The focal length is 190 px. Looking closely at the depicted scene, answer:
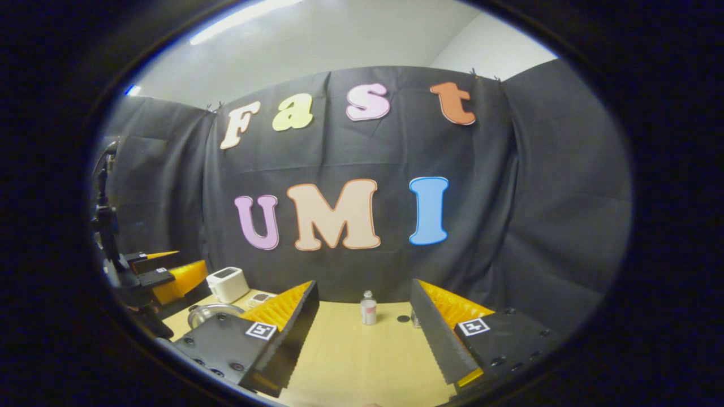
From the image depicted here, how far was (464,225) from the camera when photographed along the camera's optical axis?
2.239 feet

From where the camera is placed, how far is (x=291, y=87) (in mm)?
665

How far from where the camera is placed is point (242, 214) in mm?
757

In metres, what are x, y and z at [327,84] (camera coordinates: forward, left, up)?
(0.643, 0.163, 0.648)

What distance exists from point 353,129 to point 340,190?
29.0 cm

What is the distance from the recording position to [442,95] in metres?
0.61

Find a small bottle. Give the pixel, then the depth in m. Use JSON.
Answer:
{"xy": [368, 308], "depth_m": 0.582}

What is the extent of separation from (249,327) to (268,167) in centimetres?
81.2

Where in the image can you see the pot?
(209, 314)

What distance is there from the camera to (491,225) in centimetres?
67.6

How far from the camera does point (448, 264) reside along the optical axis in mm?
707

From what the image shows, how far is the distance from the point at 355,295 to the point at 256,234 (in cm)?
58.8

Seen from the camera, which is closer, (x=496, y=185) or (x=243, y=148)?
(x=496, y=185)

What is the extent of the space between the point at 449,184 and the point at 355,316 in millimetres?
757

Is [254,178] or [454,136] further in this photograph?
[254,178]

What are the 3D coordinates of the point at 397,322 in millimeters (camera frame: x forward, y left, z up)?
(606, -143, -541)

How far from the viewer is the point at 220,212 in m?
0.77

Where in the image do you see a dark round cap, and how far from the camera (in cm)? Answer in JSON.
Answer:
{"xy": [403, 319], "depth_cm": 62.6}

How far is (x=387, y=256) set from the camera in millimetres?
735
